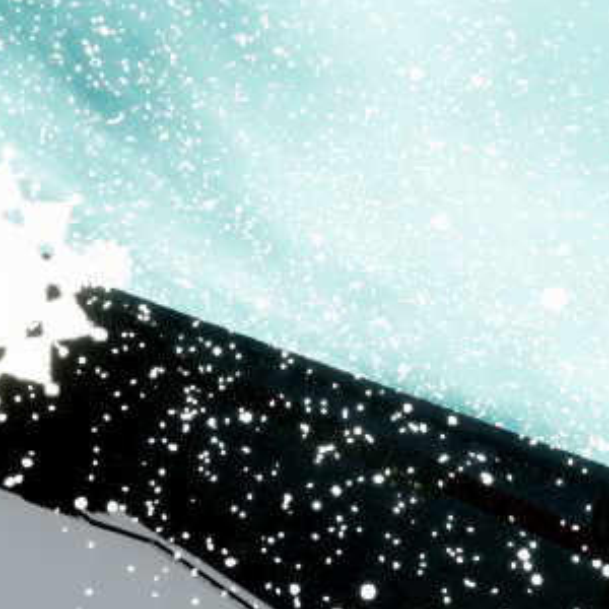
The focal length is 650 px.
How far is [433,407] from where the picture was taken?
92.6 ft

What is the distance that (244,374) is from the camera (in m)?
34.4

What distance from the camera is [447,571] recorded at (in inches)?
967

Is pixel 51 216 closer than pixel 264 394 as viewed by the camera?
Yes

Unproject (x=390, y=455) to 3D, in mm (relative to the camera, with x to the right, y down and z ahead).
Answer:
(3889, 6850, 28334)

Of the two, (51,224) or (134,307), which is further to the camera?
(134,307)

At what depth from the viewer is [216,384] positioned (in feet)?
115

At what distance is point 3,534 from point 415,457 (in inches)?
649

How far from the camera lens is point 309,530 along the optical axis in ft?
93.4

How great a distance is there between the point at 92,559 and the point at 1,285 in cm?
2240

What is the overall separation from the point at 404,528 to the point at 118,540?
1159 centimetres

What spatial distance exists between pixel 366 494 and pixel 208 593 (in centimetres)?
781

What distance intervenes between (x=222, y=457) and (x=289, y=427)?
3.84m

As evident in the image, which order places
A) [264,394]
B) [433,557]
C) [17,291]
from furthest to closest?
[264,394]
[433,557]
[17,291]

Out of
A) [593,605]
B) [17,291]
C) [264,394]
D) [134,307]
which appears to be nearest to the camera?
[17,291]

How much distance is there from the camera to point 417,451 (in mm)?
27760

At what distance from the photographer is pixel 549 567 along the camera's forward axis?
23.0 metres

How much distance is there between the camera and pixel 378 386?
1183 inches

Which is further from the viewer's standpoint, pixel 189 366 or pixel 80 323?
pixel 189 366

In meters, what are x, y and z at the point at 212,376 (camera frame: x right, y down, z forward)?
(-4.98, 4.11, 35.58)

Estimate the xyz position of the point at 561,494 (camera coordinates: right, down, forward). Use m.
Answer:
(9.93, 7.40, 24.11)

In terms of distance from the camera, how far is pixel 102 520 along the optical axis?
26.6 metres

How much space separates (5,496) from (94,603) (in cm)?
885
